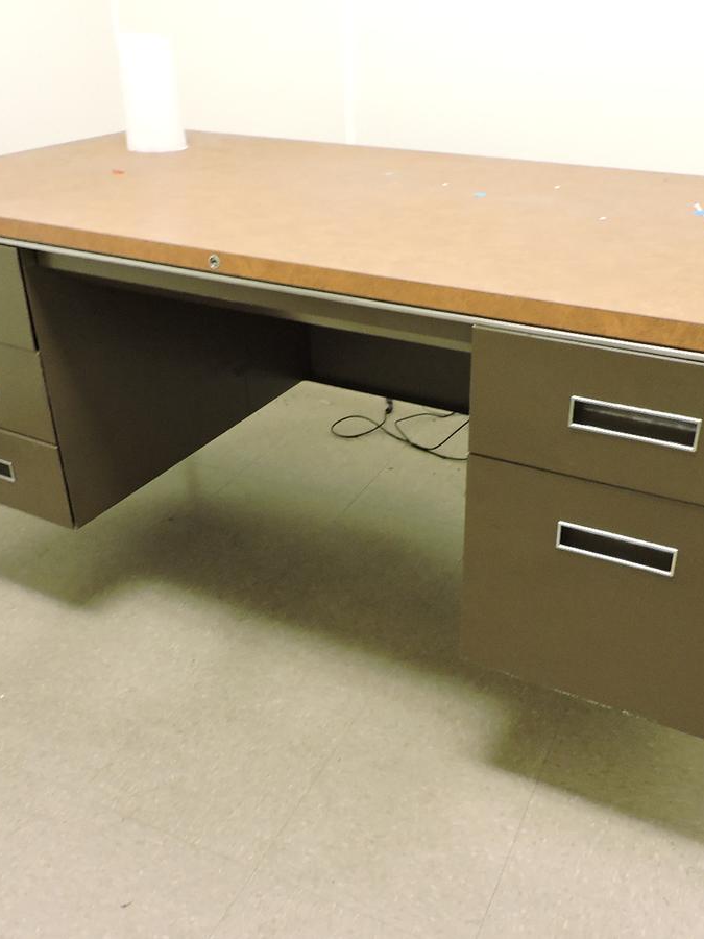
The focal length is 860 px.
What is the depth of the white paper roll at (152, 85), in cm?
174.6
